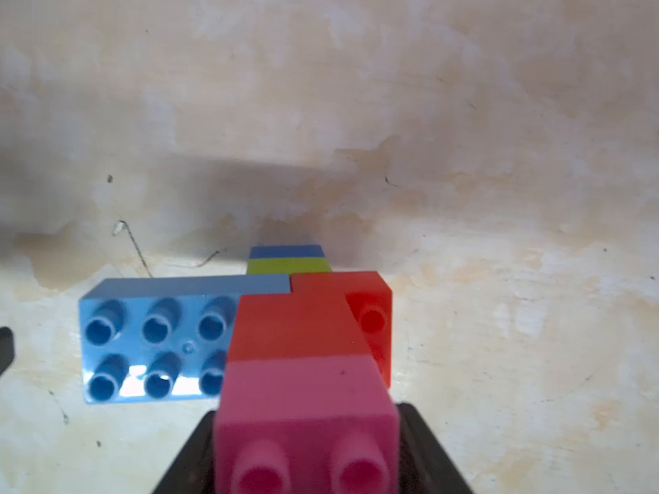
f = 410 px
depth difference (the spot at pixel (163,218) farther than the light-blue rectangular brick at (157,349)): 0.052 metres
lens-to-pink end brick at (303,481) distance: 0.080 metres
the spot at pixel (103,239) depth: 0.184 metres
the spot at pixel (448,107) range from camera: 0.177 metres
